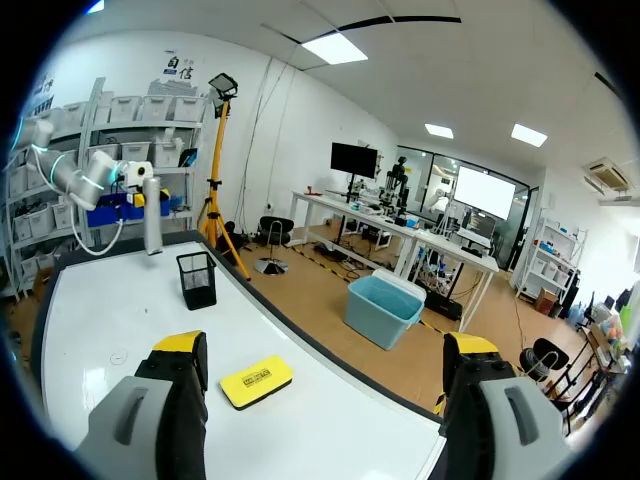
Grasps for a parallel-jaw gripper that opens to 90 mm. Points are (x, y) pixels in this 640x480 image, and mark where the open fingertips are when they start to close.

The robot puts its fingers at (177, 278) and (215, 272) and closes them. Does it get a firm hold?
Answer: Yes

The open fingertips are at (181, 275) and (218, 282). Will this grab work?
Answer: No

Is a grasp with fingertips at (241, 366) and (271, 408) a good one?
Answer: Yes

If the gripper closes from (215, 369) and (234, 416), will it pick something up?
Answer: No

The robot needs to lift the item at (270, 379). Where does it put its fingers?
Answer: [[240, 369], [273, 405]]

